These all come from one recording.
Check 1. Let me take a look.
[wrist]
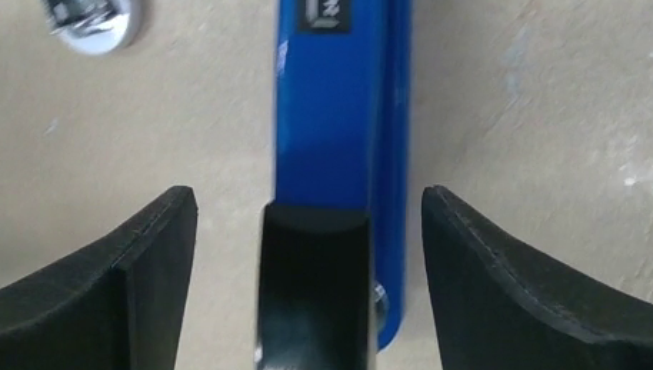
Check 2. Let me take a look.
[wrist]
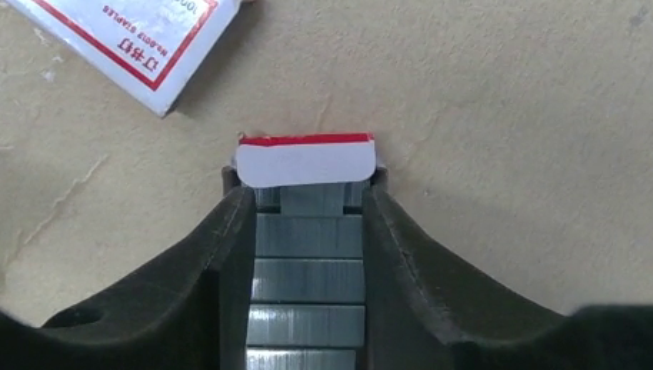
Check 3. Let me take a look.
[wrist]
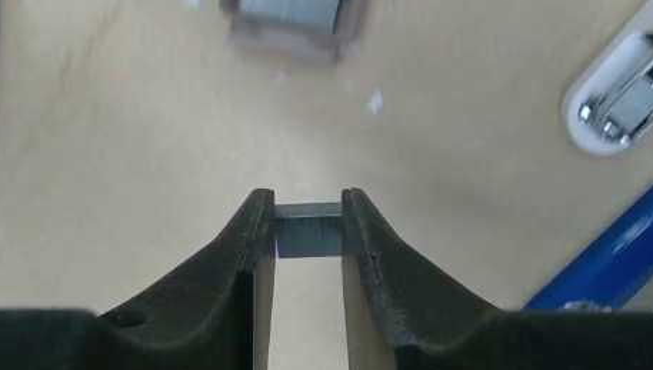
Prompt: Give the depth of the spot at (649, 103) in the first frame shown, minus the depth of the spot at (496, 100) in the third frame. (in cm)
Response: -4.5

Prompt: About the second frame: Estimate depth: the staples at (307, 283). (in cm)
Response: 16.9

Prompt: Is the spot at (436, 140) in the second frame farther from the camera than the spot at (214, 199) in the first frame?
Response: nope

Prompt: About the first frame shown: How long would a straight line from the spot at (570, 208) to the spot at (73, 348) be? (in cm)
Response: 14.8

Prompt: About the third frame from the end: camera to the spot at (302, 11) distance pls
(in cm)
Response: 14.2

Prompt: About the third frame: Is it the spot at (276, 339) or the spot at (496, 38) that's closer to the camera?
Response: spot at (496, 38)

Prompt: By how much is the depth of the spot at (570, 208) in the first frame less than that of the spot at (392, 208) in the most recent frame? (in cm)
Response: 4.5

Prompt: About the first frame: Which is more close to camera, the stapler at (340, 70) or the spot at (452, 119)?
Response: stapler at (340, 70)

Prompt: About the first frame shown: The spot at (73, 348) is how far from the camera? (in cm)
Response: 7.5

